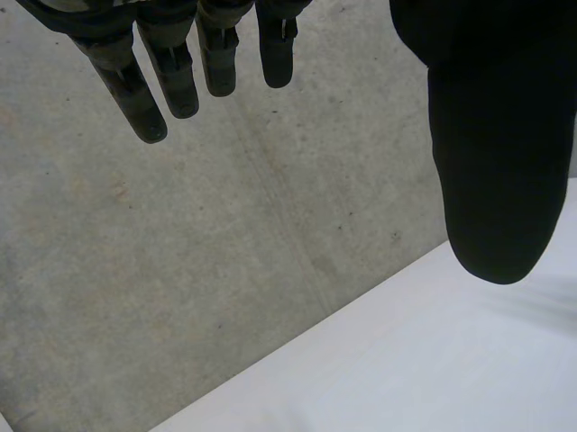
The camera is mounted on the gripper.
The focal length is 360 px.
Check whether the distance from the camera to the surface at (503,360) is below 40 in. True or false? True.
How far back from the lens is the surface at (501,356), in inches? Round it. 17
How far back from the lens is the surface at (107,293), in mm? 616
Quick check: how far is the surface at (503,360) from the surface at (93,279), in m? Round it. 0.63
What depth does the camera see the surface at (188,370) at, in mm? 659
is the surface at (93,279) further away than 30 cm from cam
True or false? True.
